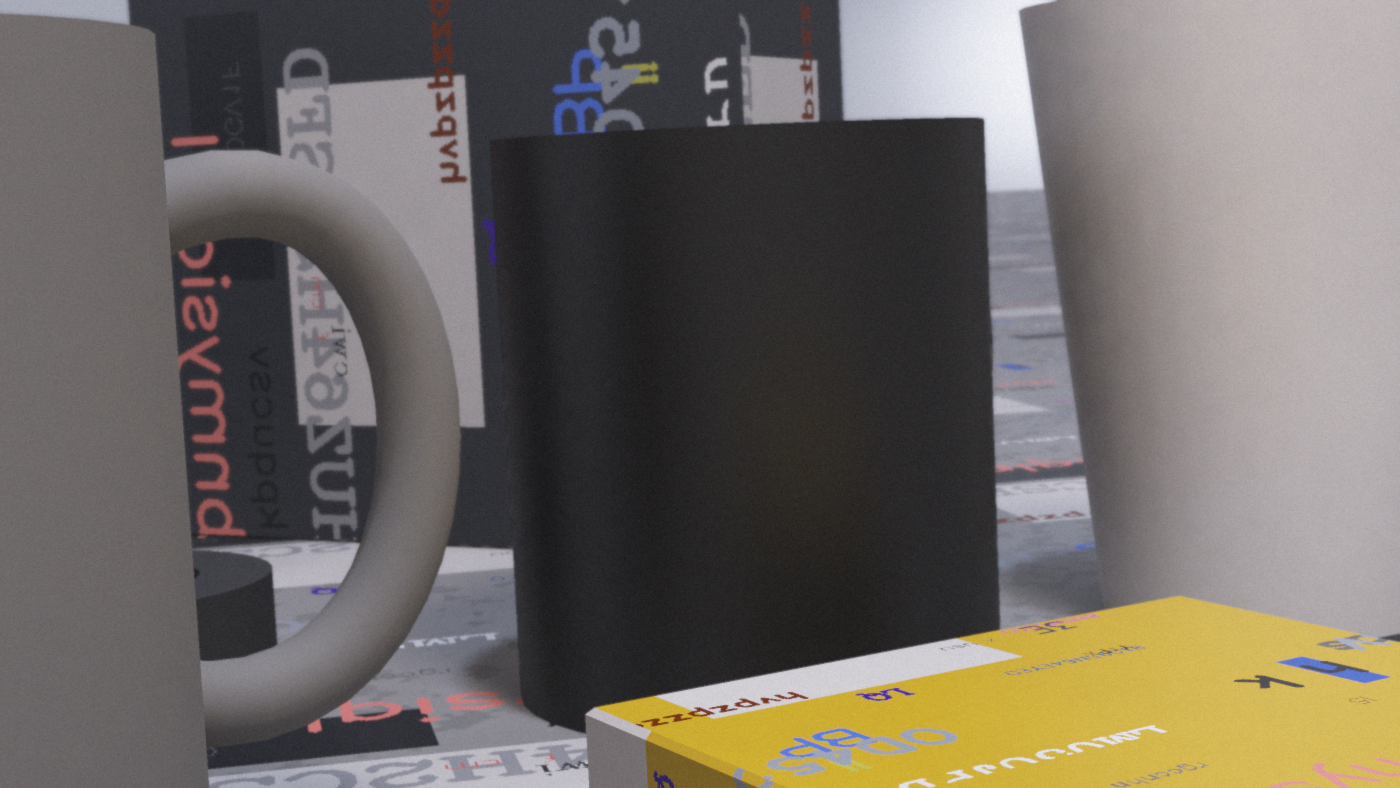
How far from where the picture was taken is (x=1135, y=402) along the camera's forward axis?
0.35 m

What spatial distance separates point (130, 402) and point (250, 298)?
0.951 feet

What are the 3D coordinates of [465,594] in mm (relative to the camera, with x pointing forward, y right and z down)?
(416, -46, 40)

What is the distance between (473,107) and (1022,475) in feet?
0.58

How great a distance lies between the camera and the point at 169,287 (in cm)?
21.6

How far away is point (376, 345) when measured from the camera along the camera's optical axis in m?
0.25

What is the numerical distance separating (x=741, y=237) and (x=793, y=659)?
6.0cm

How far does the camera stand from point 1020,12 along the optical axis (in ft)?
1.18

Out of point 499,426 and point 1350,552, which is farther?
point 499,426

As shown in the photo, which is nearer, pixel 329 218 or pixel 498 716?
pixel 329 218

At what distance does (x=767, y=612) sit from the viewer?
0.968 feet

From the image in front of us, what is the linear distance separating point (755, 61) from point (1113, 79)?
11.2 cm

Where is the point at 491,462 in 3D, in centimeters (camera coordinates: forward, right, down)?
(46.3, -4.6, 1.5)

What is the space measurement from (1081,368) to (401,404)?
0.495 feet

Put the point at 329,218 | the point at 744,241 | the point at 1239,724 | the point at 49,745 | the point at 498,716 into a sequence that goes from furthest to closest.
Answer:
1. the point at 498,716
2. the point at 744,241
3. the point at 329,218
4. the point at 1239,724
5. the point at 49,745

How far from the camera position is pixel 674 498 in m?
0.29

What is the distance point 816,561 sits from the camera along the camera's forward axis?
0.968 feet

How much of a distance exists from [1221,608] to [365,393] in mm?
252

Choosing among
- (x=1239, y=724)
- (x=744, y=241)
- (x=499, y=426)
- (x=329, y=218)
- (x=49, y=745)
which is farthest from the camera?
(x=499, y=426)

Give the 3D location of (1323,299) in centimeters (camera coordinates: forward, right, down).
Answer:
(33.0, 9.8, -1.5)

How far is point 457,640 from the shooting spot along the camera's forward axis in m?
0.37

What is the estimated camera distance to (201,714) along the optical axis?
8.73 inches

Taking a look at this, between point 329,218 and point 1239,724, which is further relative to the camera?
point 329,218
